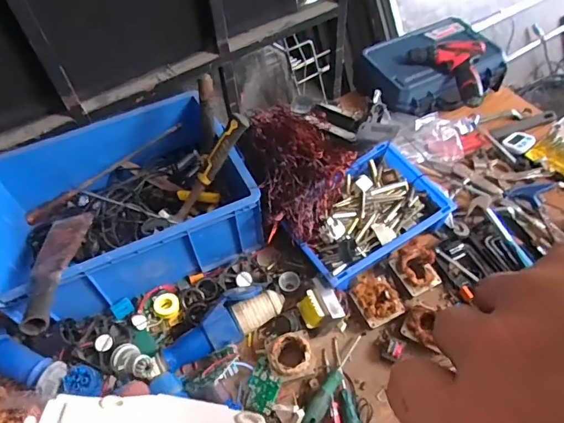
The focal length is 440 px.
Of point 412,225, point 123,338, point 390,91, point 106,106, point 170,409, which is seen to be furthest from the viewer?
point 390,91

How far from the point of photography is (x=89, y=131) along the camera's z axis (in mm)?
982

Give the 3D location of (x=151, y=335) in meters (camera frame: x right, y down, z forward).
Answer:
(-0.247, 0.235, 0.838)

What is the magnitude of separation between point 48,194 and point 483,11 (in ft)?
6.575

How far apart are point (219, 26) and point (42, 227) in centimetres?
61.8

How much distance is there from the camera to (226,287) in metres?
0.864

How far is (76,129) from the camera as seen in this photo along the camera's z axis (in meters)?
0.978

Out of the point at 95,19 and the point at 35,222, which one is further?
the point at 35,222

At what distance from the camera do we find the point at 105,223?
0.927 m

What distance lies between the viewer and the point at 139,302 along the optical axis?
2.838ft

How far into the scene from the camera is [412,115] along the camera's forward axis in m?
1.103

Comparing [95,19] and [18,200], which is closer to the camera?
[95,19]

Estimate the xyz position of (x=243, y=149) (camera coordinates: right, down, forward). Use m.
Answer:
(-0.078, -0.126, 0.892)

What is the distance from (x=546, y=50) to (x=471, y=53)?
1.574 metres

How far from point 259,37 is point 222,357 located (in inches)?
31.11

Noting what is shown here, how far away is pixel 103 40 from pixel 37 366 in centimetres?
64.2

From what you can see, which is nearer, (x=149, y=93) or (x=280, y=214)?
(x=280, y=214)

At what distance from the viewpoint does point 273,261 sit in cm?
94.0

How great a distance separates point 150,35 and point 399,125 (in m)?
0.615

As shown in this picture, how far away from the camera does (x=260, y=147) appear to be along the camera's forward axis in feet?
2.791

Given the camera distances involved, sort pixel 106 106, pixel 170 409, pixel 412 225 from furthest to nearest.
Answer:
pixel 106 106 → pixel 412 225 → pixel 170 409

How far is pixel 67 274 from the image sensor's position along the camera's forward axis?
722mm

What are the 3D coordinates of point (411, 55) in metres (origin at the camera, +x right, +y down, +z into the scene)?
(0.334, -0.402, 1.140)
